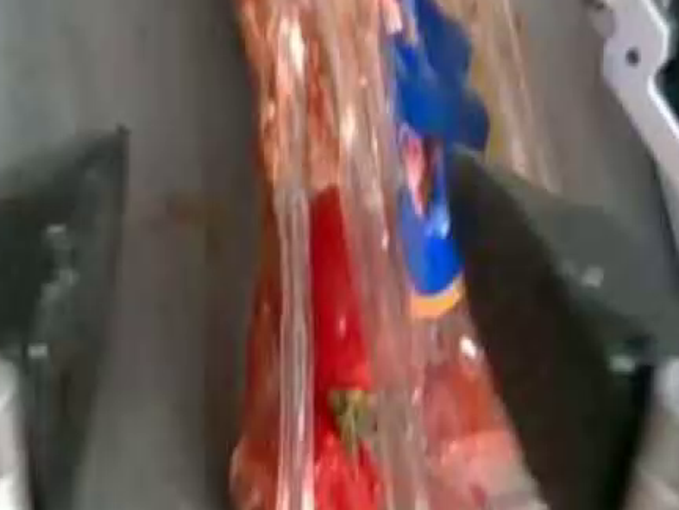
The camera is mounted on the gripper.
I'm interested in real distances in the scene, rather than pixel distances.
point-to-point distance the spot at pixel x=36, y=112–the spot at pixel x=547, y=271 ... 3.1 inches
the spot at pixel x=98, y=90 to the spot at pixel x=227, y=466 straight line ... 2.1 inches
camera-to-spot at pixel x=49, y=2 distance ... 4.8 inches
